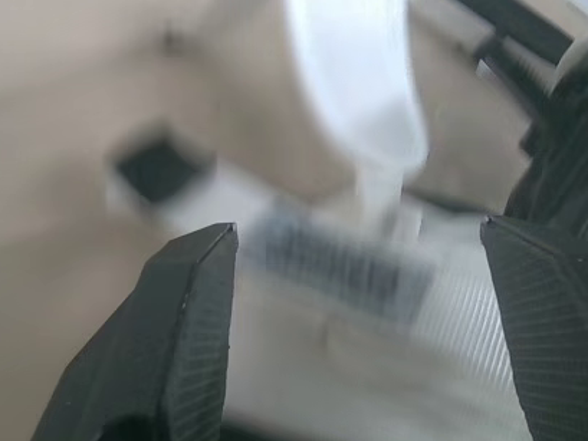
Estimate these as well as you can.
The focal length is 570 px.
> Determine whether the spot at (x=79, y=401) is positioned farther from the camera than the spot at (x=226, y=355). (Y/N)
N
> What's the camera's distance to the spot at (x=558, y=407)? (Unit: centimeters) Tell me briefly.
Along the camera's viewing axis, the spot at (x=558, y=407) is 7.2 cm out.
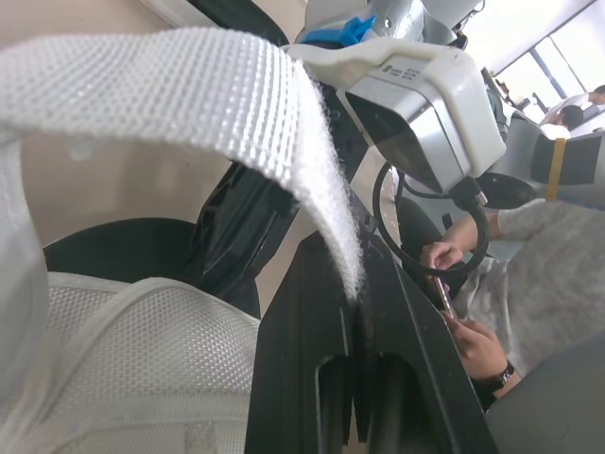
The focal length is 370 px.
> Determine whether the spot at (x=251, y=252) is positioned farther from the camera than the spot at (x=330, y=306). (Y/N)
Y
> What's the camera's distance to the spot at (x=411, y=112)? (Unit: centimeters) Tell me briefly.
Along the camera's viewing axis, the spot at (x=411, y=112) is 11.1 cm out.
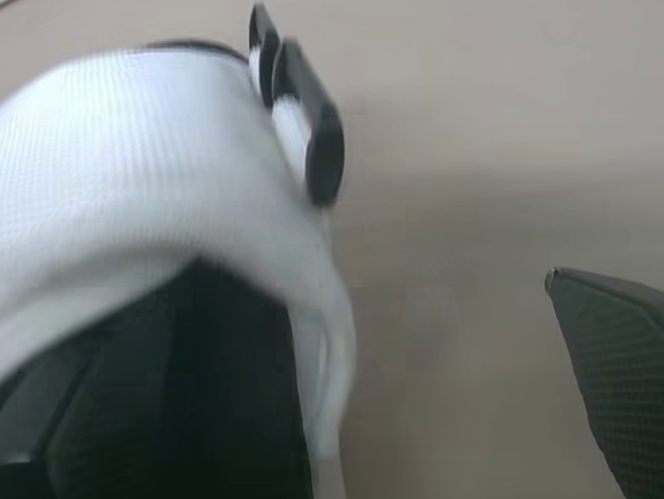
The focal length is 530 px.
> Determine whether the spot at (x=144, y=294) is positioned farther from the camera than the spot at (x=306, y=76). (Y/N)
N
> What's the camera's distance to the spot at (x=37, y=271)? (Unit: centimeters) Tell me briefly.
Along the camera's viewing axis, the spot at (x=37, y=271) is 7.2 cm out.
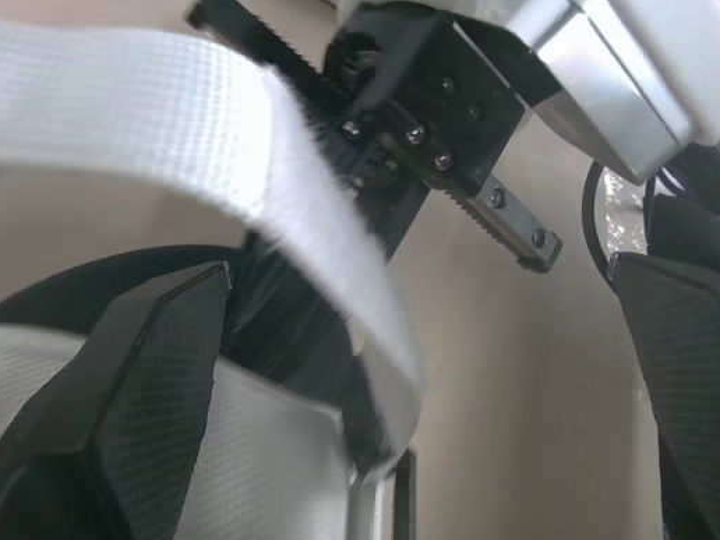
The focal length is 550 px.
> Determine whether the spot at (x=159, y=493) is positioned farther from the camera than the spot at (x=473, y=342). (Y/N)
N
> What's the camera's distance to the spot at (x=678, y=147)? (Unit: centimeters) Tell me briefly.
Along the camera's viewing axis, the spot at (x=678, y=147) is 9.1 cm out.
